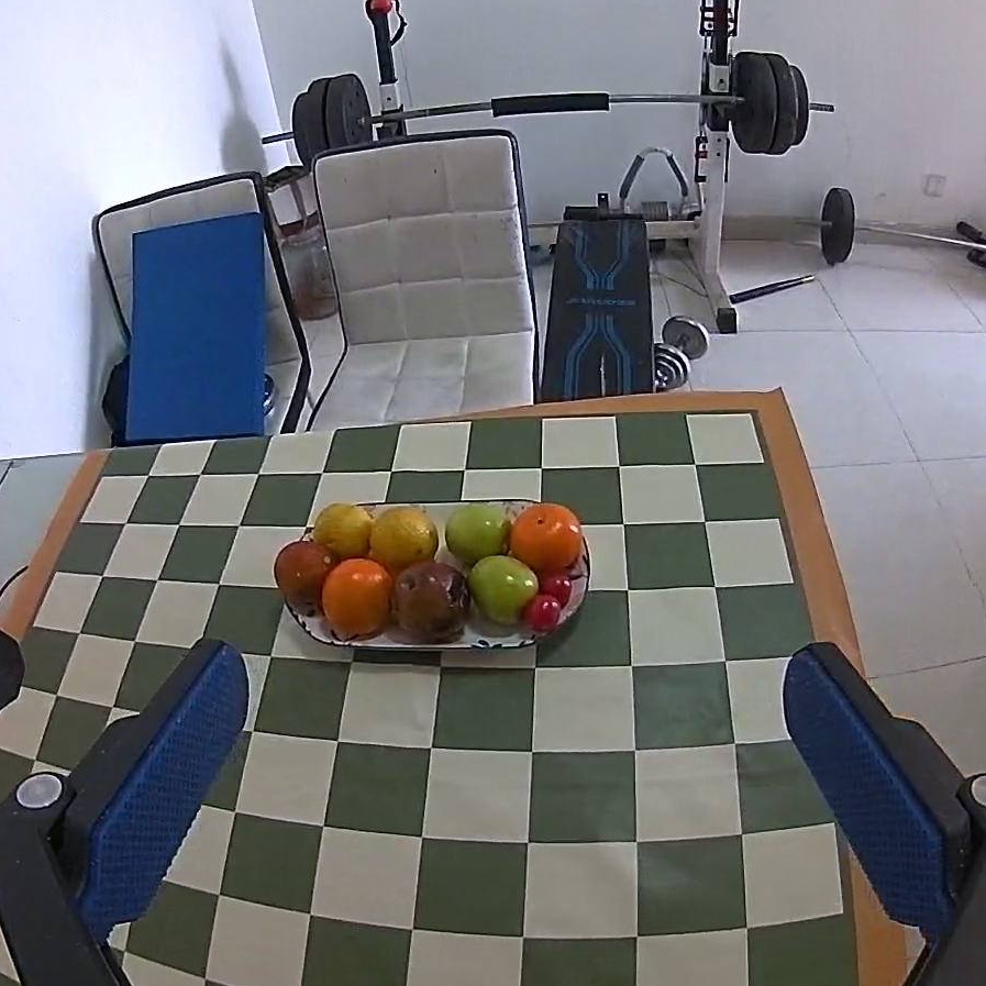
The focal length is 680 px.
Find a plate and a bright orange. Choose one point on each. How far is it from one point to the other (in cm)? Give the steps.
Plate: at (484, 633), depth ≈ 55.2 cm
Bright orange: at (545, 534), depth ≈ 56.3 cm
Gap across the image ≈ 9.7 cm
Depth gap = 56.3 - 55.2 = 1.1 cm
Distance = √(gap across the image² + depth gap²) = √(9.7² + 1.1²) = 9.8 cm
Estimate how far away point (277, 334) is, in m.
1.347
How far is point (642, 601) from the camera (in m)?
0.576
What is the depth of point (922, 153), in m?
2.086
